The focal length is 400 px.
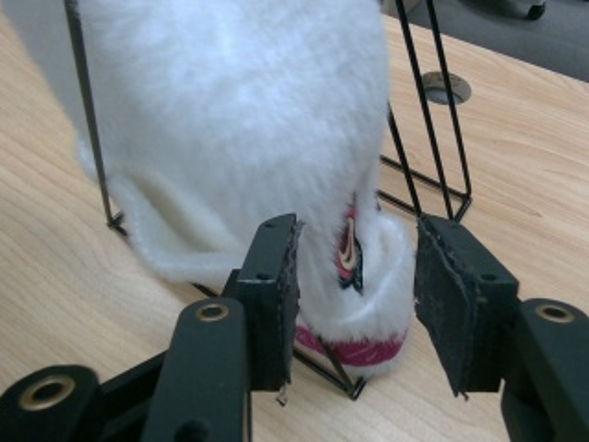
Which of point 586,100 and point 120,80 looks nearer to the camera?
point 120,80

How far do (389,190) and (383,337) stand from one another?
0.483ft

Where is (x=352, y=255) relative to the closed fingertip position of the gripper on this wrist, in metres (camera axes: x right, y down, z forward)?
(0.005, 0.006, 0.036)

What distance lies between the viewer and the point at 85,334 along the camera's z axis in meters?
0.233

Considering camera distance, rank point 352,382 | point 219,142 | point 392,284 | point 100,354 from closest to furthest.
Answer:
1. point 219,142
2. point 392,284
3. point 352,382
4. point 100,354

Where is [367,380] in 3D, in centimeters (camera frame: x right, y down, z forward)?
(3.8, 8.4, 20.8)

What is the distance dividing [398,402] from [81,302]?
0.618 ft

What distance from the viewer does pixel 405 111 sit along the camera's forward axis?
33.3 centimetres

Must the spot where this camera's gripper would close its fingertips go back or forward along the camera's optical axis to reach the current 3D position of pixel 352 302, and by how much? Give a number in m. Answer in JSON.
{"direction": "forward", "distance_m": 0.038}

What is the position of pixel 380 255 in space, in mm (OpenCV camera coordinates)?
(35, 14, 161)

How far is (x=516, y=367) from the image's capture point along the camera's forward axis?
68 mm

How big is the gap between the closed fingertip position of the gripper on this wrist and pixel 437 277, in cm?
2.8

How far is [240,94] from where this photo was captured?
0.130m

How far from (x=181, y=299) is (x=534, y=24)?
5.899 feet

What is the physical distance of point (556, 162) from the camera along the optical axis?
0.295 m

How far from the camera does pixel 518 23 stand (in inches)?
59.23

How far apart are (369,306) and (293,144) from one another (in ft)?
0.223

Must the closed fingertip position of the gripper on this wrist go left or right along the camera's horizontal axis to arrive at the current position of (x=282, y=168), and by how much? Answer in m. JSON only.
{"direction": "left", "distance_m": 0.021}

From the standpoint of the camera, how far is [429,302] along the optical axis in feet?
0.309

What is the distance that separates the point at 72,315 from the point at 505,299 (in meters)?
0.240

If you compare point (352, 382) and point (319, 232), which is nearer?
point (319, 232)

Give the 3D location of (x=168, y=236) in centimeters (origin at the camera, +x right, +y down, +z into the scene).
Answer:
(-6.0, 0.7, 19.7)

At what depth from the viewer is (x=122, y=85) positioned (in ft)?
0.464

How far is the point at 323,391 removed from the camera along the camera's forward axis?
20.8cm

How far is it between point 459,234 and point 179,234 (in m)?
0.140

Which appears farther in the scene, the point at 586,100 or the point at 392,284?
the point at 586,100

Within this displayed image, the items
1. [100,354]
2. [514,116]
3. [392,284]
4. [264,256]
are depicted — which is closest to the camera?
[264,256]
